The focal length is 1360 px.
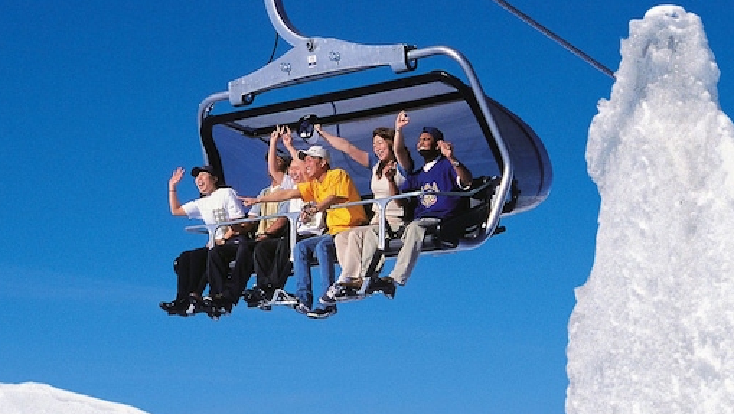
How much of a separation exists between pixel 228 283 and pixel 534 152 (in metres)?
2.96

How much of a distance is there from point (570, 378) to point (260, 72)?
18.8ft

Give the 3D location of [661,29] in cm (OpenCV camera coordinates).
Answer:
(125, -76, 594)

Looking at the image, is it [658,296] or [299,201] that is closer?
[658,296]

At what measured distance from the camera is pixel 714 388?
5538 mm

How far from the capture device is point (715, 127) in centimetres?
584

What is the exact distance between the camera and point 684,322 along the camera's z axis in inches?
224

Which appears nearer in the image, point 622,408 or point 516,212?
point 622,408

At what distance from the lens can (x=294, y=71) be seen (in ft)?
35.5

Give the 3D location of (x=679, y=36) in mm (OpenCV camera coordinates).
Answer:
(1328, -725, 5935)

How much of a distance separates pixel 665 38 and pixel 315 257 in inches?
248

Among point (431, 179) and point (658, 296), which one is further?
point (431, 179)

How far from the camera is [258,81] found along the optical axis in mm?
11196

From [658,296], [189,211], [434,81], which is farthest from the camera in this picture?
[189,211]

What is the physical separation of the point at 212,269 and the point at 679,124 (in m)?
6.97

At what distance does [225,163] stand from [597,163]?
6855mm

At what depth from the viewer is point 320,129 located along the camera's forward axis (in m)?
12.1

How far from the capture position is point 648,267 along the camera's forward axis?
19.3 feet

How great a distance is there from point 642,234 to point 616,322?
393 millimetres

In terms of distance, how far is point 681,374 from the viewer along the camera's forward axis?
5652 millimetres

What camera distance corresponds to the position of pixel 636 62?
5.99 meters

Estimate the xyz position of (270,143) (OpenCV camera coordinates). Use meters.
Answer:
(-0.88, -0.58, 12.36)

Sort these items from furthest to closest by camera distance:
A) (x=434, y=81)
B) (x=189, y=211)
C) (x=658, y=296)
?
(x=189, y=211) → (x=434, y=81) → (x=658, y=296)
